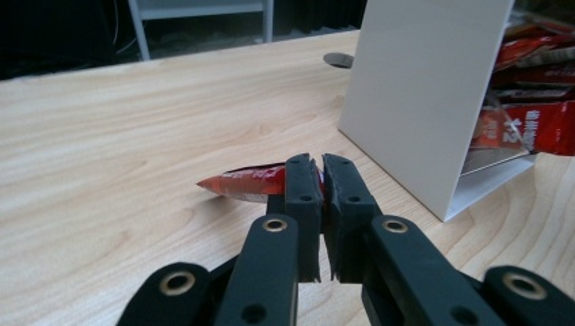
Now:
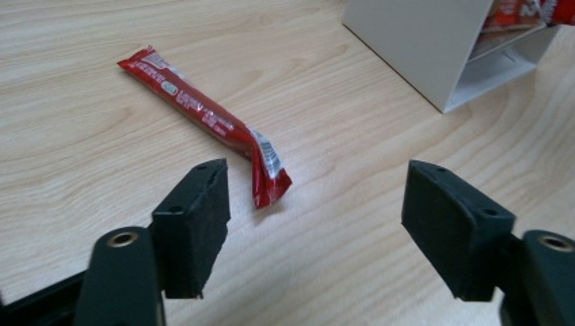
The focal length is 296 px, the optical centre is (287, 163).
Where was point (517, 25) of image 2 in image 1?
[501, 147]
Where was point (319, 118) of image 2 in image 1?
hidden
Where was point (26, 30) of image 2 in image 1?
[44, 153]
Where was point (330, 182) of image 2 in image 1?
[327, 313]
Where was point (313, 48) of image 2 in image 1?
[310, 156]
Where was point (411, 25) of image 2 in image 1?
[402, 138]
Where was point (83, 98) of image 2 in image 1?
[84, 222]
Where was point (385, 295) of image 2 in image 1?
out of view
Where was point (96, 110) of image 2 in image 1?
[95, 235]
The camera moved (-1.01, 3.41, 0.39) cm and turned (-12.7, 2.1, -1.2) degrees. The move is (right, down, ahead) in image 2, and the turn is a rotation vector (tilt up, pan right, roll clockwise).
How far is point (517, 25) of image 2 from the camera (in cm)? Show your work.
In image 1: (501, 147)
Lens distortion: small
Without the rotation = (501, 147) rotated by (12.7, -2.1, 1.2) degrees = (493, 85)
Disparity in y = 85 - 25 = 60 px
Pixels from centre = 85 - 163 = -78 px
Depth = (focal length * move down - pixels from centre * move ahead) / disparity = (296 * 3.41 - (-78) * 0.39) / 60 = (1009.36 - (-30.42)) / 60 = 1039.78 / 60 = 17.3 cm
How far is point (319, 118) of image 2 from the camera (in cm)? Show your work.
In image 1: hidden, so can't triangulate
Depth by eye: about 19.9 cm
